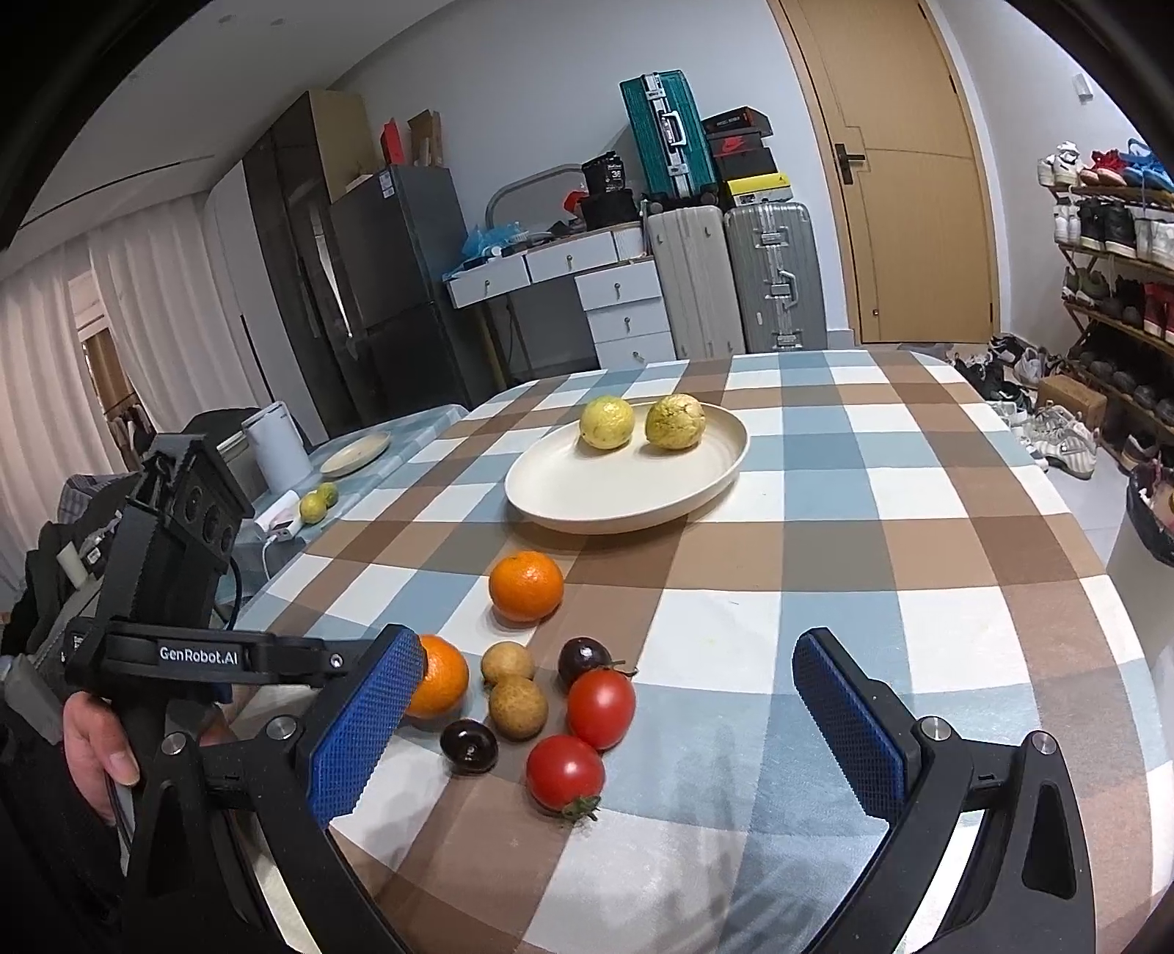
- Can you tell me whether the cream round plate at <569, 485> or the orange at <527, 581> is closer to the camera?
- the orange
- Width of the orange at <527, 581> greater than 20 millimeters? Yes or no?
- yes
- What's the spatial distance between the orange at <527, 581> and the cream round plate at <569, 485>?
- ~15 centimeters
